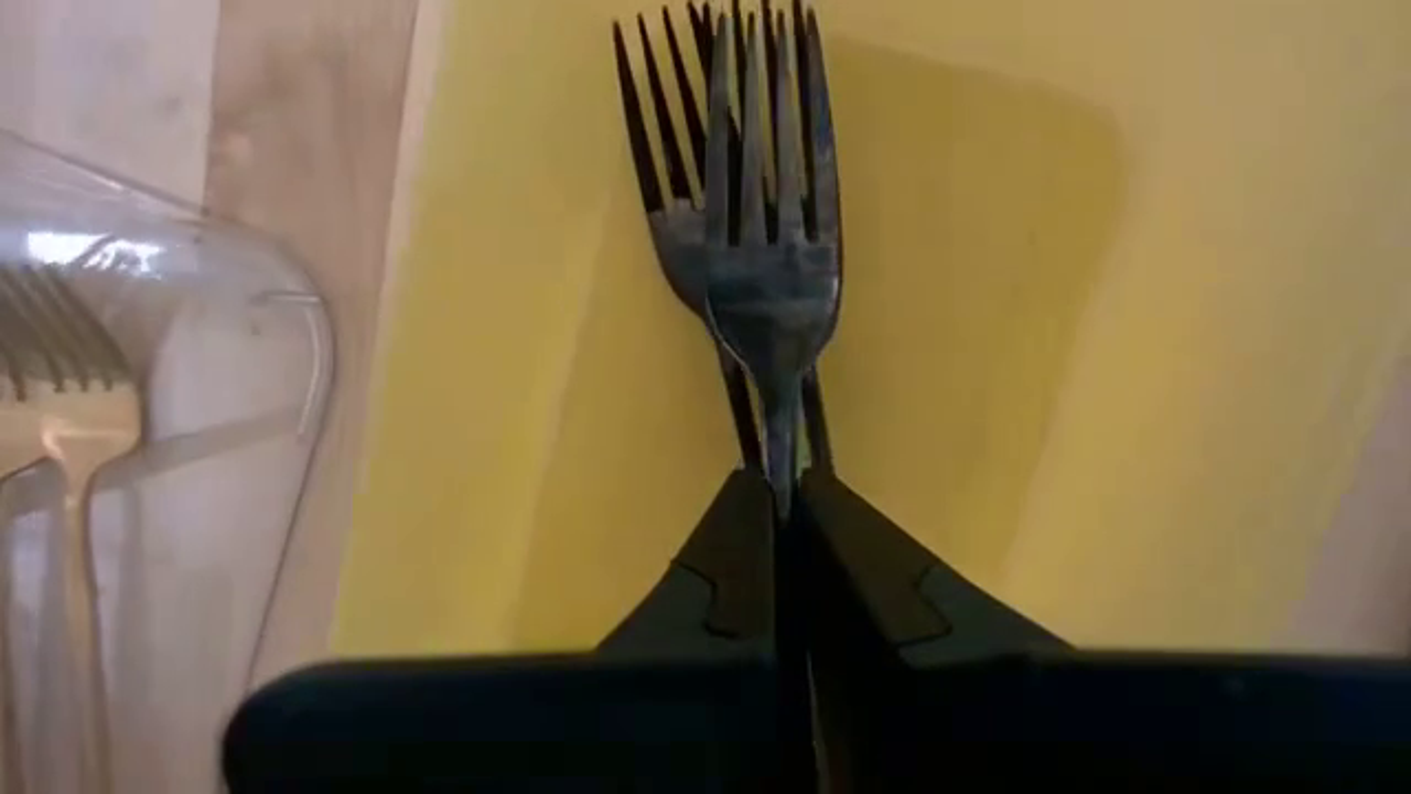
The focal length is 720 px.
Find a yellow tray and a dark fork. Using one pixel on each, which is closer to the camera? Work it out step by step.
Yellow tray: pixel (1114, 351), depth ≈ 15.8 cm
Dark fork: pixel (777, 265), depth ≈ 11.5 cm
Comparison: 11.5 < 15.8
Closer to the camera: dark fork
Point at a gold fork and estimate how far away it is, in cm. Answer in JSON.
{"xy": [80, 389], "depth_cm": 17.8}
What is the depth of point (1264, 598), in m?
0.16
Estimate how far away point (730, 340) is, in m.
0.11
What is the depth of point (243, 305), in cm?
17.5
